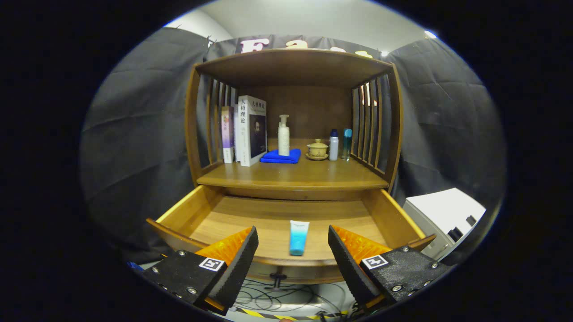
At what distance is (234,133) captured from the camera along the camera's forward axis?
485mm

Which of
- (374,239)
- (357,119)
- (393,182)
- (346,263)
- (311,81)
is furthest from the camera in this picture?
(357,119)

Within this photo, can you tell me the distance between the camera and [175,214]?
0.229 metres

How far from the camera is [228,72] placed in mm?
347

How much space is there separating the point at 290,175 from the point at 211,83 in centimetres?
42.7

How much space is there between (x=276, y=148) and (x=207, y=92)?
409mm

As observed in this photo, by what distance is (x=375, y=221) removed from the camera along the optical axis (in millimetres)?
329

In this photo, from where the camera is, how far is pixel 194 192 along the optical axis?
311mm

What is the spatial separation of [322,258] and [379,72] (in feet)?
1.882

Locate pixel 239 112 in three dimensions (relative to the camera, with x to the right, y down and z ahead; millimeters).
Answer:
(-164, -198, 420)

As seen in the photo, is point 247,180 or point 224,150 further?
point 224,150

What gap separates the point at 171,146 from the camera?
28.15 inches

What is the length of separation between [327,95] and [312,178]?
0.453 meters

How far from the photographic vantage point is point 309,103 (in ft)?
1.928

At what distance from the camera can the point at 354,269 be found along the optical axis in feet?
0.211

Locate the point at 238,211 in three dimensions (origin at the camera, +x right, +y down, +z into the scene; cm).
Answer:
(-15.5, 15.2, 40.2)

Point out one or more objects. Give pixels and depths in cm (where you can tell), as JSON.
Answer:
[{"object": "folded blue cloth", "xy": [277, 158], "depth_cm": 52.1}, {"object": "white pump bottle", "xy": [284, 135], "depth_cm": 54.0}, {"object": "lidded ceramic cup", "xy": [318, 149], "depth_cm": 52.5}, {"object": "white box", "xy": [443, 214]}, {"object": "small blue-and-white tube", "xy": [298, 237], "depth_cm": 28.7}, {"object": "wooden drawer", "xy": [187, 209], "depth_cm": 27.5}]

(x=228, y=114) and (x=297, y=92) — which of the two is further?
(x=297, y=92)
